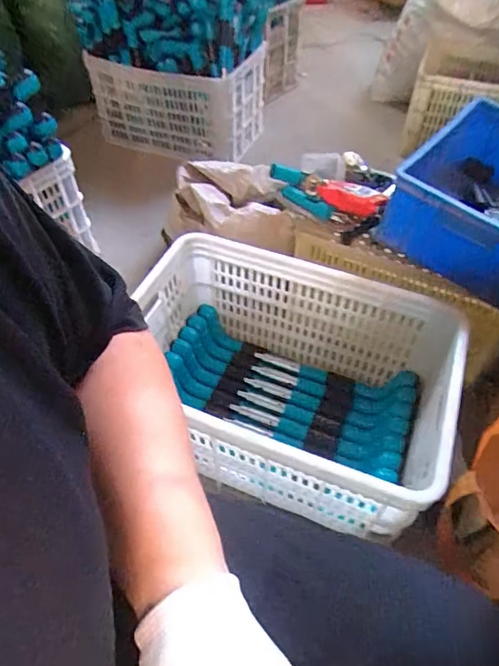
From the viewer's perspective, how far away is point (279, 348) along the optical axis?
1025 millimetres

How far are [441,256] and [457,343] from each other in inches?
7.65

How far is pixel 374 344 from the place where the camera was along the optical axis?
886 mm

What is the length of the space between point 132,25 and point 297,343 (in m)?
1.045

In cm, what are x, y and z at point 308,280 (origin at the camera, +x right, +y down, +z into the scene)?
(10.7, -9.5, 83.3)

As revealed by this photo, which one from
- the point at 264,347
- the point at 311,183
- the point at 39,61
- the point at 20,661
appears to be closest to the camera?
the point at 20,661

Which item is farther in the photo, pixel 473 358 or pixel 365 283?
pixel 473 358

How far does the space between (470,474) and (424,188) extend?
0.438 meters

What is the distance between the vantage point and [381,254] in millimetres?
890

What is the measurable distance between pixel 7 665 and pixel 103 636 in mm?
38

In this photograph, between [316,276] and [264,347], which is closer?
[316,276]

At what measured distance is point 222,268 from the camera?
899 mm

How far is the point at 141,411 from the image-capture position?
286 mm

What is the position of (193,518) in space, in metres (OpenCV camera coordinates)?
(-0.031, 0.102, 0.253)

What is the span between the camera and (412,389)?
888 millimetres

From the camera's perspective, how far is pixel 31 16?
1.643m

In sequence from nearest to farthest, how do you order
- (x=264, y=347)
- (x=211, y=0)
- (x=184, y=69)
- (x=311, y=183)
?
(x=311, y=183) → (x=264, y=347) → (x=211, y=0) → (x=184, y=69)

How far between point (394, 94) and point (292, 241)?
136.5 cm

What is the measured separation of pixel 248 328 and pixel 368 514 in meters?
0.475

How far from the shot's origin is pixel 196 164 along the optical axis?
1.032 meters

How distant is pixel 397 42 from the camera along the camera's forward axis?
1.548 meters

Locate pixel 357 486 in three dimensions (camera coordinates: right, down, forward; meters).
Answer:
(0.136, 0.193, 0.578)

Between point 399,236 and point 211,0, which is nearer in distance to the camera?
point 399,236
